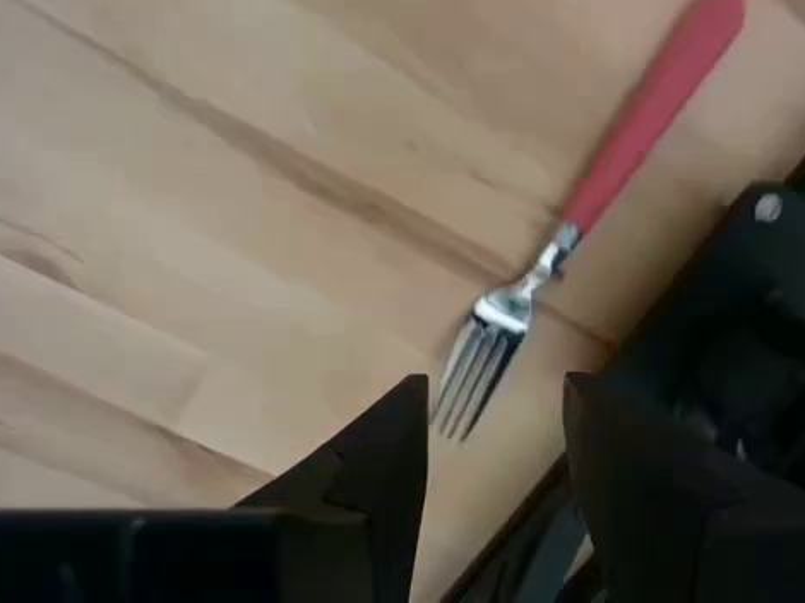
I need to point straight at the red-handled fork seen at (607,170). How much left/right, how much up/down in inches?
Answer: 1.9 to the right, 1.1 up
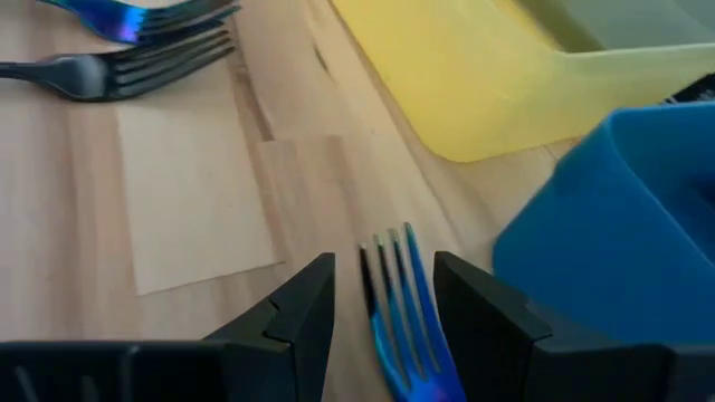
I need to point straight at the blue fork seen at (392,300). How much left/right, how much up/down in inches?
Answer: 0.1 to the right, 0.7 down
